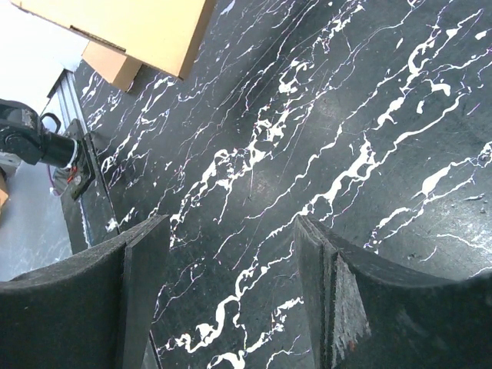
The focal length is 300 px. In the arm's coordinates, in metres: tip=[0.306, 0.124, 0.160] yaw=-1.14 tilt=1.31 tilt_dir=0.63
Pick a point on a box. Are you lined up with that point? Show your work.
Box: at (159, 32)
Going straight down, the gripper lands at: (332, 255)
Error right in the image ≈ -0.125 m
Error up in the image ≈ 0.235 m
Image right, in the arm's axes = (cos(yaw), sin(yaw)) = (cos(-1.14), sin(-1.14)) = (0.418, -0.909)
Image up, in the arm's axes = (-sin(yaw), cos(yaw)) = (0.909, 0.418)
Move = error right · image right + error up · image up = -0.125 · (0.418, -0.909) + 0.235 · (0.909, 0.418) = (0.161, 0.212) m
Target = tip + move = (0.306, 0.124) + (0.161, 0.212) = (0.467, 0.336) m
Distance to move = √(0.161² + 0.212²) = 0.266 m
Lined up (within 0.02 m)? 0.266 ≥ 0.02, so no
